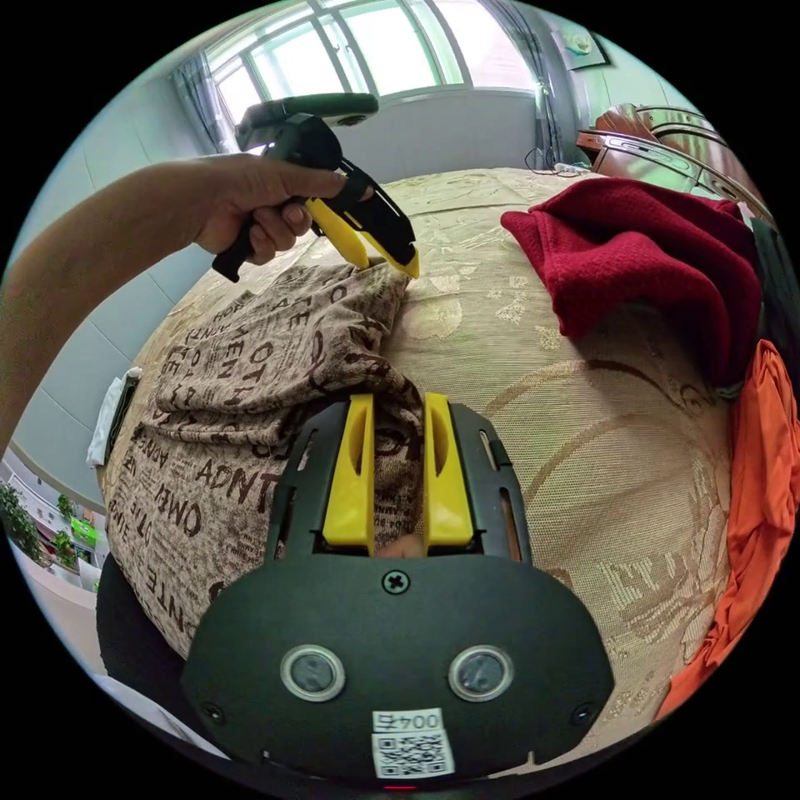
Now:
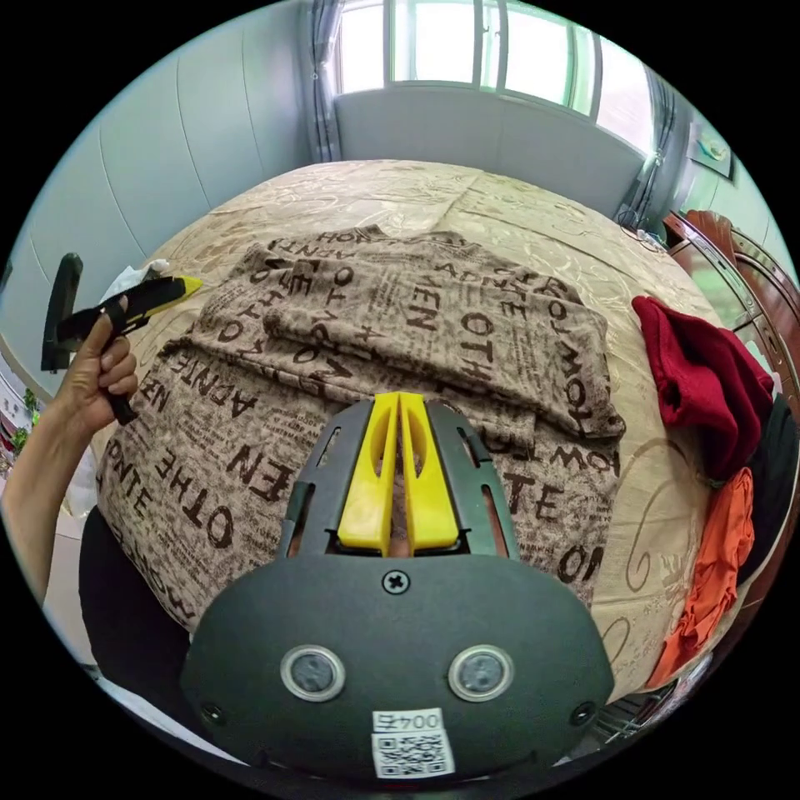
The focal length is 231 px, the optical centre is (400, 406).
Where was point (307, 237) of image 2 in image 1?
[208, 322]
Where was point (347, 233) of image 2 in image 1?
[229, 307]
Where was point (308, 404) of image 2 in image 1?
[180, 447]
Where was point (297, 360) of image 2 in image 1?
[179, 420]
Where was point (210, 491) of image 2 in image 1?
[146, 513]
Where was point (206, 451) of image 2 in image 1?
[147, 490]
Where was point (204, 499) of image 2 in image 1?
[144, 519]
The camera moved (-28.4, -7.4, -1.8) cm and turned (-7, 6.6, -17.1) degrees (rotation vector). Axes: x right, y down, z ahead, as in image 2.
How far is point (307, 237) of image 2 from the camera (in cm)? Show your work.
Match in image 1: (208, 322)
Lens distortion: too large to triangulate
Depth ≈ 41.2 cm
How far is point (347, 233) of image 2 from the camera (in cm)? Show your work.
Match in image 1: (229, 307)
Lens distortion: too large to triangulate
Depth ≈ 41.1 cm
